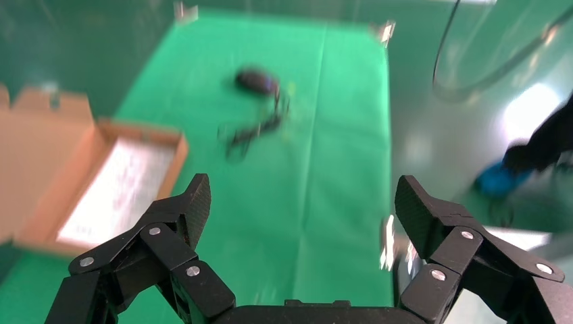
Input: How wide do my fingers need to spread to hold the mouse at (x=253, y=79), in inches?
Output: 2.1 inches
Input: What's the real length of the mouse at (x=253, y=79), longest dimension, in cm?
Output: 9.5 centimeters
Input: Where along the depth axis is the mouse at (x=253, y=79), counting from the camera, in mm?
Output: 635 millimeters
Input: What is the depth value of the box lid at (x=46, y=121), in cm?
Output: 54.0 centimeters
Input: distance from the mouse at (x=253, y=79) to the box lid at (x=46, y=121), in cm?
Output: 40.0 centimeters
